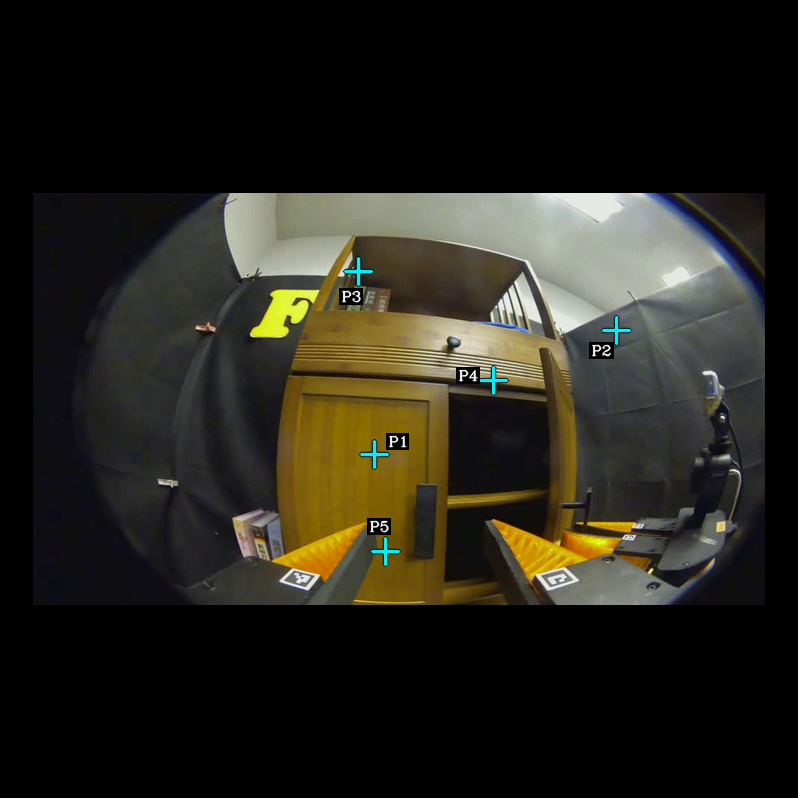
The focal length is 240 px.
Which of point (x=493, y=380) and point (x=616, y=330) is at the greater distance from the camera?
point (x=616, y=330)

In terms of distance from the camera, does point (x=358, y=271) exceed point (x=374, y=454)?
yes

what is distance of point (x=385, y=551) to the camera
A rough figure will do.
311 millimetres

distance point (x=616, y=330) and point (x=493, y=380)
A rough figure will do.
1084 millimetres

